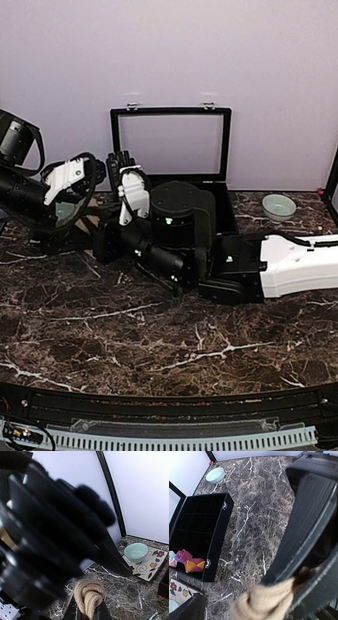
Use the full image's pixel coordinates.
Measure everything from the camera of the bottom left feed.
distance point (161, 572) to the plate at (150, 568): 2.2 inches
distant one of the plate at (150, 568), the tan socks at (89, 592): the plate
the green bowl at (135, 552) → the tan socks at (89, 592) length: 21.2 inches
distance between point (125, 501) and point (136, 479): 6.9 inches
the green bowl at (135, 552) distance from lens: 21.8 inches
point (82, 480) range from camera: 23.8 inches
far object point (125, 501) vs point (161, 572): point (125, 501)
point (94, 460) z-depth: 24.6 inches
